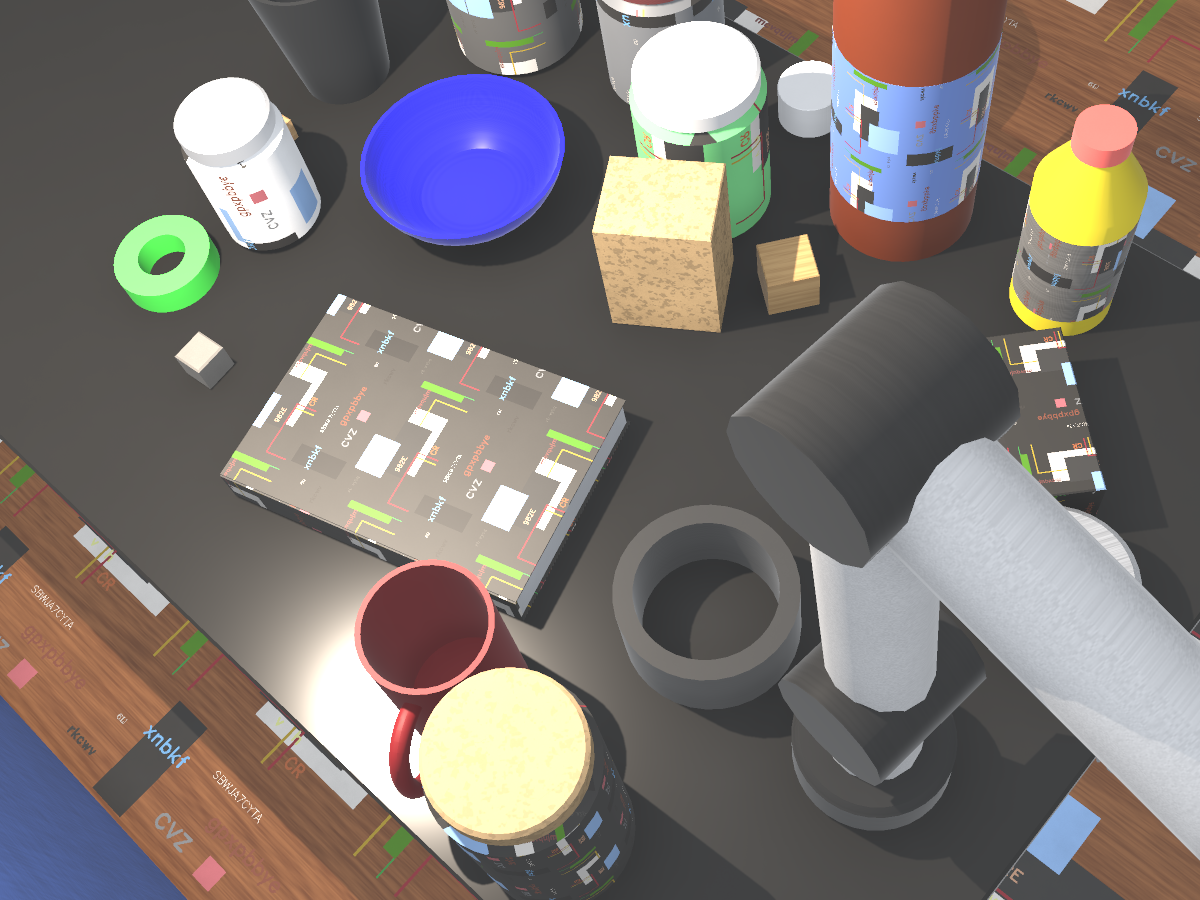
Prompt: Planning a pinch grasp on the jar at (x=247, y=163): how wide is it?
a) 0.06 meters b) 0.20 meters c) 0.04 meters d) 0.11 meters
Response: a

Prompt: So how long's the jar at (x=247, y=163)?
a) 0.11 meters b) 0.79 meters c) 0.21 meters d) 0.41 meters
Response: a

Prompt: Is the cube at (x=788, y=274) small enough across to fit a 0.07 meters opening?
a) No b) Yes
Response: b

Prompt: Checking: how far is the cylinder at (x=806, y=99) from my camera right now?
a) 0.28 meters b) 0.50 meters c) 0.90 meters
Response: c

